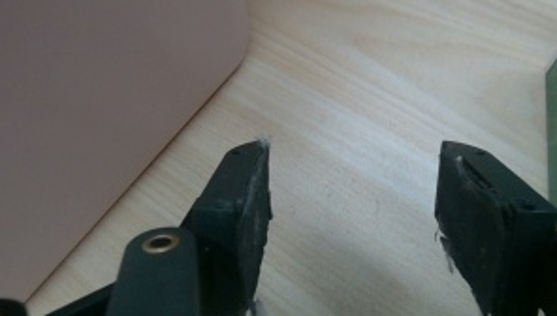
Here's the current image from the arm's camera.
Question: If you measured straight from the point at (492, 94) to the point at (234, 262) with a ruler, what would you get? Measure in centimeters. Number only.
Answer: 12.9

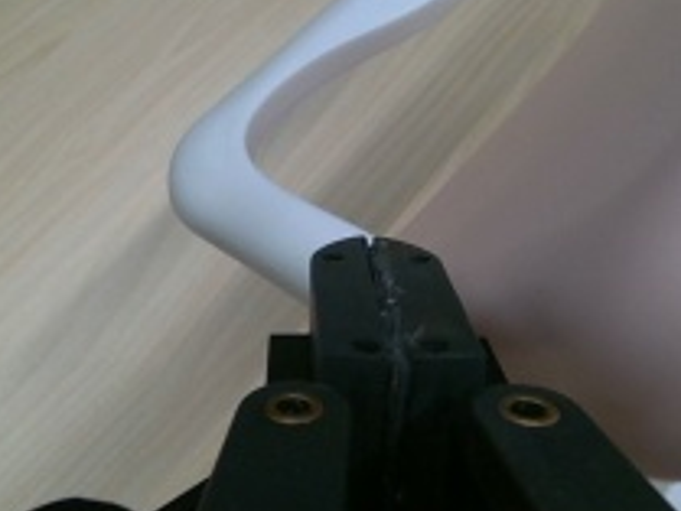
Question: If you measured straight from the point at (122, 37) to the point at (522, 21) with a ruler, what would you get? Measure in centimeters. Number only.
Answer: 23.7

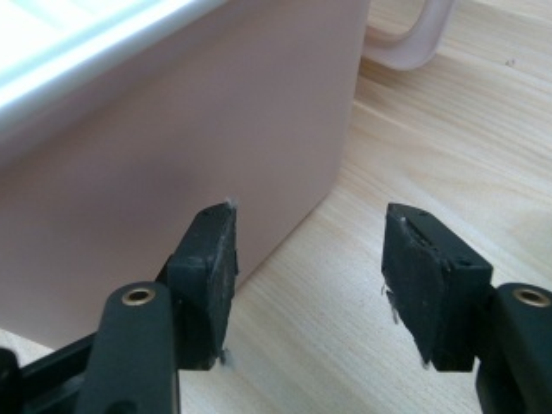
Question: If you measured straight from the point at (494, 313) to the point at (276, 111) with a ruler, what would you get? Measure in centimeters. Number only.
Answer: 6.7

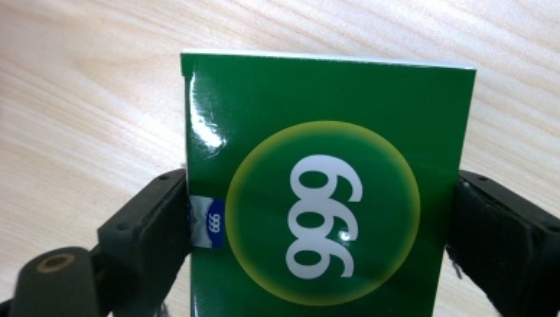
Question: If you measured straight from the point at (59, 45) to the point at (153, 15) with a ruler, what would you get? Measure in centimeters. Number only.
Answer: 4.9

